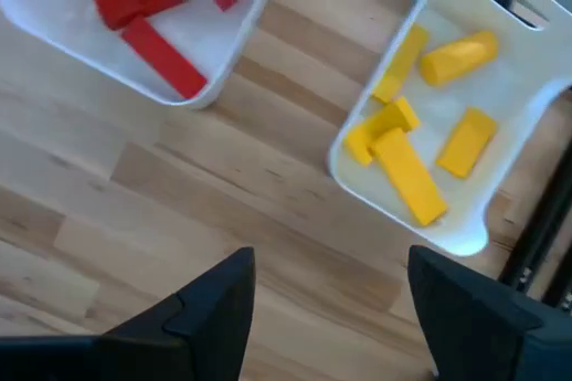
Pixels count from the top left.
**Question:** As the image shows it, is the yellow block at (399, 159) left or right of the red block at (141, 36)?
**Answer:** right

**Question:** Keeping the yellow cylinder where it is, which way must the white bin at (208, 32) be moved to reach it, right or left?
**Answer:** right

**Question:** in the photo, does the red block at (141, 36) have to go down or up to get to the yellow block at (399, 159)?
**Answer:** down

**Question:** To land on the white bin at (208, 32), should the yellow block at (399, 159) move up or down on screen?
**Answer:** up

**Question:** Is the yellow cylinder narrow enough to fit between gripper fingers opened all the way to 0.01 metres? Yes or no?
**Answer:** no

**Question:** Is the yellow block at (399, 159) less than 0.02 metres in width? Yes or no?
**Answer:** no

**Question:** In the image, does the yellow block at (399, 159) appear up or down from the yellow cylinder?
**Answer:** down

